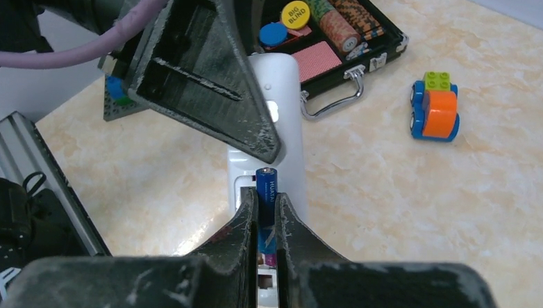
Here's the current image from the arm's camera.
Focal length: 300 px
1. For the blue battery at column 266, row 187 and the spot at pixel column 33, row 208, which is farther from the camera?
The spot at pixel column 33, row 208 is the more distant one.
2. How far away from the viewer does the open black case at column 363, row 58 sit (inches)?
About 17.6 inches.
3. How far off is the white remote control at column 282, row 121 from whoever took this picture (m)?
0.161 metres or so.
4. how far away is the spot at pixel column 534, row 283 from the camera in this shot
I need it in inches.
Approximately 12.4 inches.
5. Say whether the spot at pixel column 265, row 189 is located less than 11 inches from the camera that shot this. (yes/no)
Yes
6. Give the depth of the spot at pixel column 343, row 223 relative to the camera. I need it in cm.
Looks like 37.9 centimetres.
